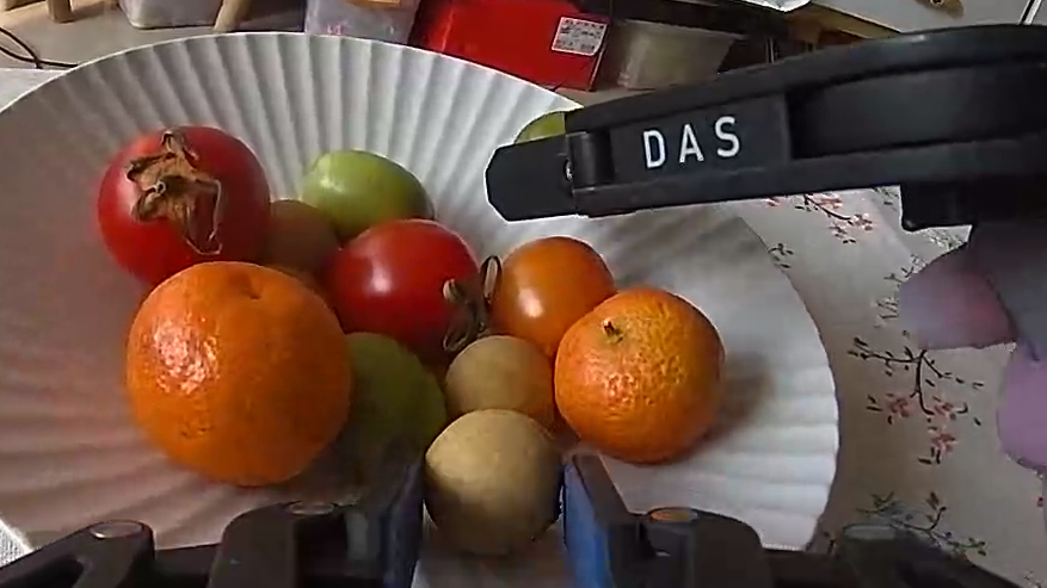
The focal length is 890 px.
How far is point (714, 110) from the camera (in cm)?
12.2
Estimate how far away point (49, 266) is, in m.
0.178
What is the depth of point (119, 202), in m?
0.174
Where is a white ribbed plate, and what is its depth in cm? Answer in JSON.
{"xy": [16, 299], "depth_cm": 16.4}
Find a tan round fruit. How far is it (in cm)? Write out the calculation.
Pixel: (493, 466)
Opposite edges: (492, 410), (492, 555)
Size in pixels = 555 - 410 = 145 px
True size ≈ 2.5 cm
Depth = focal length · true size / size in pixels = 890 · 2.5 / 145 = 15.3 cm
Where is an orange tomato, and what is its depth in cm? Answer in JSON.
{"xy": [553, 284], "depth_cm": 20.6}
